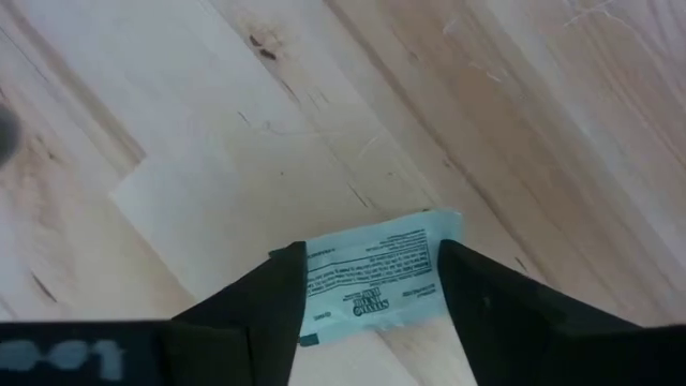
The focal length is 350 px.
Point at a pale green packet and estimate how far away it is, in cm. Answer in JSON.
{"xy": [375, 291], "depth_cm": 11.2}
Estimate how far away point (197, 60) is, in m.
0.109
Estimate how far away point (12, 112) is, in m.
0.117
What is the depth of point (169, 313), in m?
0.122
